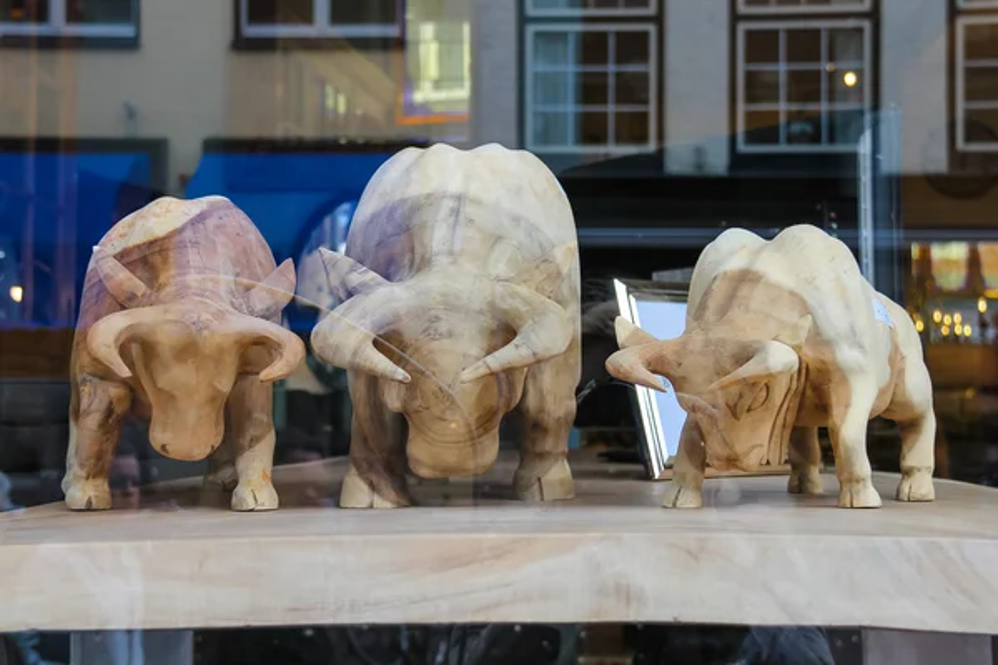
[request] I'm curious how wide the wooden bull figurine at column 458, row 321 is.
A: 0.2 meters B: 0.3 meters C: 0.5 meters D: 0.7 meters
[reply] A
